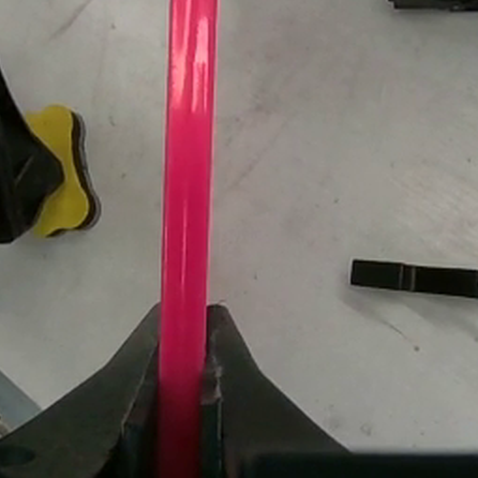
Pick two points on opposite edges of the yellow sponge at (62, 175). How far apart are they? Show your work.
True size ~ 7.1 cm
Opposite edges: (57, 105), (67, 230)
Size in pixels = sqrt((67 - 57)**2 + (230 - 105)**2) = 125 px
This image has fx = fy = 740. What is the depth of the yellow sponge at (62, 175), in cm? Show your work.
Depth = focal length * true size / size in pixels = 740 * 7.1 / 125 = 42.0 cm
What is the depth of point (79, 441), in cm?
8.2
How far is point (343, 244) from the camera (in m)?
0.38
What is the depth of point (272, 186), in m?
0.40
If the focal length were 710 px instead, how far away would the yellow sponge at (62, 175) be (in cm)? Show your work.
Depth = focal length * true size / size in pixels = 710 * 7.1 / 125 = 40.3 cm
